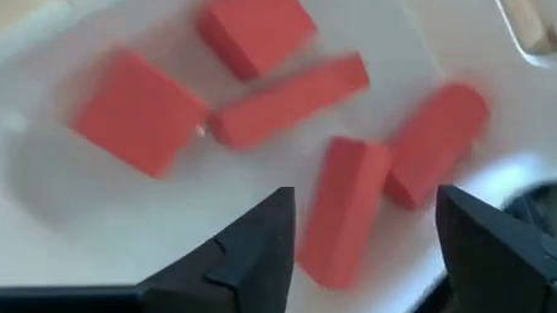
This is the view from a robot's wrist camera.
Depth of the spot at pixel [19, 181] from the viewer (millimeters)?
156
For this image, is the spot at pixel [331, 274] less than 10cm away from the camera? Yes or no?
No
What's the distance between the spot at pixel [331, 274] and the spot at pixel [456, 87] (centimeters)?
10.6
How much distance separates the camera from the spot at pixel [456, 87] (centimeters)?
18.5
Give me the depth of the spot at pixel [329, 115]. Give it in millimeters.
192
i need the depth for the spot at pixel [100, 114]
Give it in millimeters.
145
